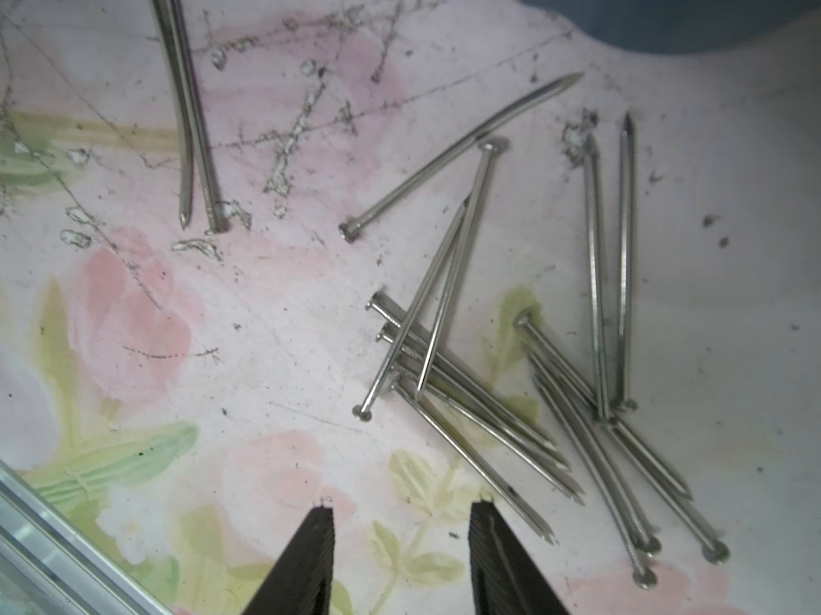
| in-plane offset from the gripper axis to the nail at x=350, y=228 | left: 1.6 centimeters, then up: 6.0 centimeters |
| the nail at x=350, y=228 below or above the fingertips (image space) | above |
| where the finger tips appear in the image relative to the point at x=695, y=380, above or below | below |
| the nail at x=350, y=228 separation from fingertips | 8.0 centimeters |
